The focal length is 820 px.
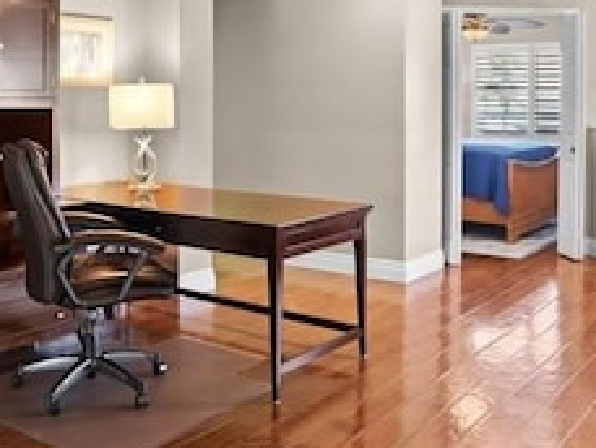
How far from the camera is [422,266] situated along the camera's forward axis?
20.9 feet

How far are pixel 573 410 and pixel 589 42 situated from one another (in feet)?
14.4

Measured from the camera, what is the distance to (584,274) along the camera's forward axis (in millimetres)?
6553

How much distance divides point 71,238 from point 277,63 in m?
3.45

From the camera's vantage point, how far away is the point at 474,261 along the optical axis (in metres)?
6.98

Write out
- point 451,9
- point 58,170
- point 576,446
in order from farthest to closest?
point 451,9, point 58,170, point 576,446

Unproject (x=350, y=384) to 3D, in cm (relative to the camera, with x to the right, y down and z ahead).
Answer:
(24, 73, 407)

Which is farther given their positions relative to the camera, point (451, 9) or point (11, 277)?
point (451, 9)

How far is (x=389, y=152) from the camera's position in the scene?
6122mm

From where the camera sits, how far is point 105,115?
5.32 m

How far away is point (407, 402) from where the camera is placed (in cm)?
385

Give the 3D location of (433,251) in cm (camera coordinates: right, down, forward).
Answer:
(105, 18, 653)

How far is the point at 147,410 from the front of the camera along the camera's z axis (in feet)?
12.1

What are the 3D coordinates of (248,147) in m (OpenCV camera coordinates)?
(-0.42, -0.67, 6.86)

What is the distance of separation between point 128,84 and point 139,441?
256 cm

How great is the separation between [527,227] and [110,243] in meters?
5.11

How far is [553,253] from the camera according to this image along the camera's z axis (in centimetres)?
736

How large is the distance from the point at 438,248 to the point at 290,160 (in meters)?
1.37

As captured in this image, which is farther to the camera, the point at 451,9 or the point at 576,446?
the point at 451,9

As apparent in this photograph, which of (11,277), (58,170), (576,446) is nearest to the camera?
(576,446)

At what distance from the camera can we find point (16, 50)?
4163mm

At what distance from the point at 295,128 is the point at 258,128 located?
362 mm

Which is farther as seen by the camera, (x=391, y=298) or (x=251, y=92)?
(x=251, y=92)
